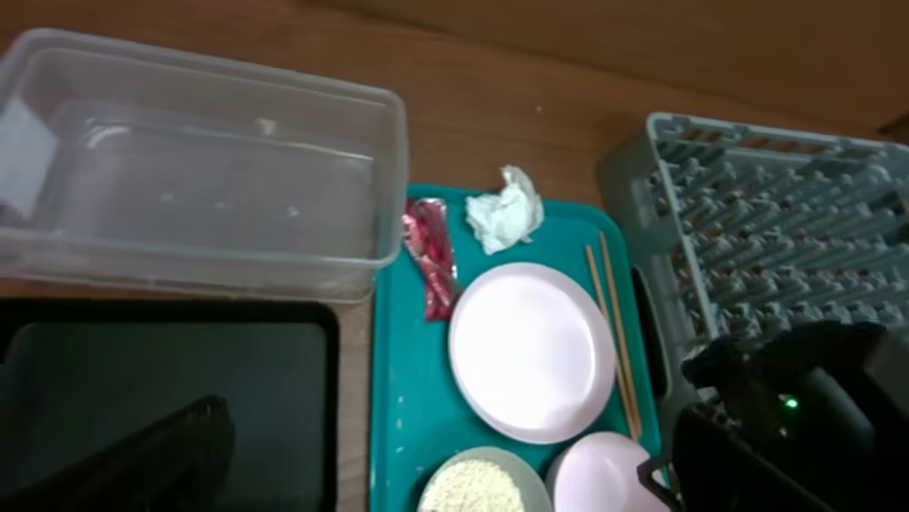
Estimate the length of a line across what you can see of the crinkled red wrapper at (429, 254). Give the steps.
Actual size ≈ 13.0 cm
Opposite edges: (421, 199), (440, 319)
Apparent size = √((440 - 421)² + (319 - 199)²) = 121 px
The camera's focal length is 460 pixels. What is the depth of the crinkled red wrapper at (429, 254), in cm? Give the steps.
Distance = focal length · actual size / apparent size = 460 · 13.0 / 121 = 49.4 cm
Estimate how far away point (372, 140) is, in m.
0.503
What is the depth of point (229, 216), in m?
0.458
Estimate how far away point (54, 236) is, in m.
0.322
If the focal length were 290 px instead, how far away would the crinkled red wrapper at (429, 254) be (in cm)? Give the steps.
Distance = focal length · actual size / apparent size = 290 · 13.0 / 121 = 31.2 cm
